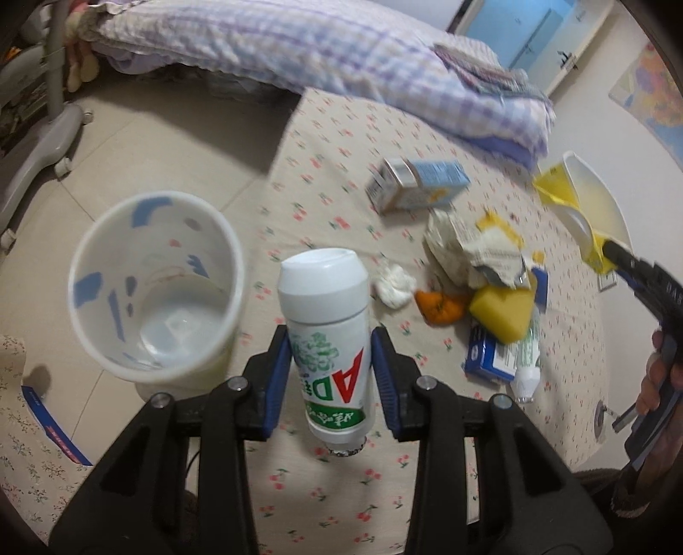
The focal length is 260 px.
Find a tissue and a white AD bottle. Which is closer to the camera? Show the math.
Tissue: at (394, 284), depth ~ 21.6 cm
White AD bottle: at (326, 333), depth ~ 9.3 cm
Depths: 9.3 < 21.6
Answer: white AD bottle
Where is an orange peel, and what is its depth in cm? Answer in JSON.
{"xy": [439, 304], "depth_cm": 21.8}
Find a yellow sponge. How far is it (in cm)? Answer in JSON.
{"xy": [504, 311], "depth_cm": 19.0}
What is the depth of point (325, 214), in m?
0.252
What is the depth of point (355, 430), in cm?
10.6
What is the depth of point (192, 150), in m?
0.627
